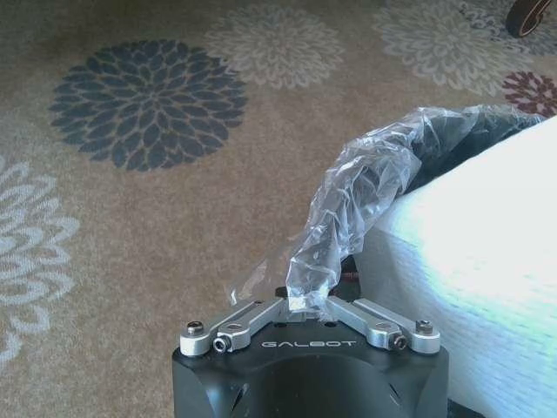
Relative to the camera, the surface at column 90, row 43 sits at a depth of 29.5 inches.
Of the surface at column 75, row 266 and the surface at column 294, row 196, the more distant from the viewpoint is the surface at column 294, row 196.
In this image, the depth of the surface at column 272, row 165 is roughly 25.3 inches.
